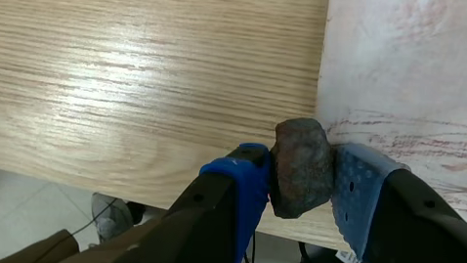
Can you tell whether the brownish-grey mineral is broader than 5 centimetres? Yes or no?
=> no
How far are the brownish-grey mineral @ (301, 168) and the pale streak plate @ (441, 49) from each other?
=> roughly 5.8 centimetres
